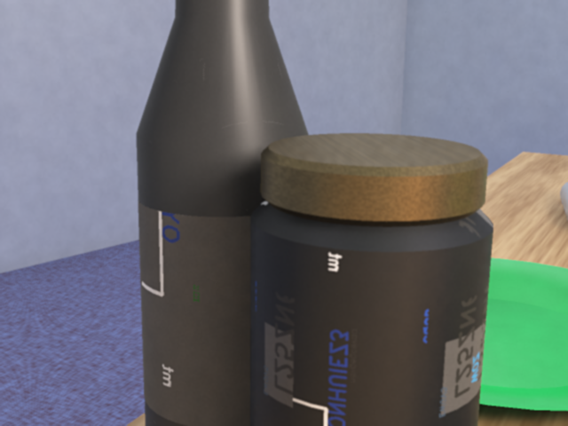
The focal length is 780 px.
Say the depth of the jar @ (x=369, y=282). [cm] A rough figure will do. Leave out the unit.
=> 19
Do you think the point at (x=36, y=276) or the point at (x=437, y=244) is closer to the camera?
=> point at (x=437, y=244)
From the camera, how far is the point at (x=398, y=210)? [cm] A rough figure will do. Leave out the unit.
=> 19
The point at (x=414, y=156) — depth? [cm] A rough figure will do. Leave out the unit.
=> 20
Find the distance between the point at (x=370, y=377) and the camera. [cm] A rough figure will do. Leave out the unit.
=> 20
